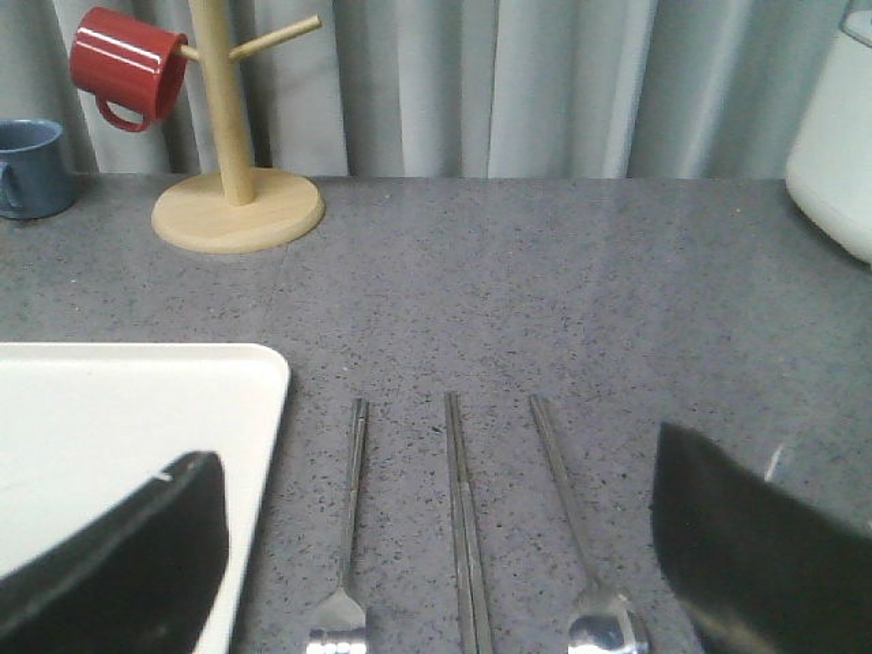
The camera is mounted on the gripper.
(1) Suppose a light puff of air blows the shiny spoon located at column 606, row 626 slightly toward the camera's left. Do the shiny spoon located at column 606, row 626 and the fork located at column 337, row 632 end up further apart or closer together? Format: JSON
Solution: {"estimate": "closer together"}
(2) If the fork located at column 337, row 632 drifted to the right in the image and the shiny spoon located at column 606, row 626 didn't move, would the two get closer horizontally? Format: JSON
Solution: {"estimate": "yes"}
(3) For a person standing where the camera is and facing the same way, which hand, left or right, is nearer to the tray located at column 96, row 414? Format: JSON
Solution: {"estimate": "left"}
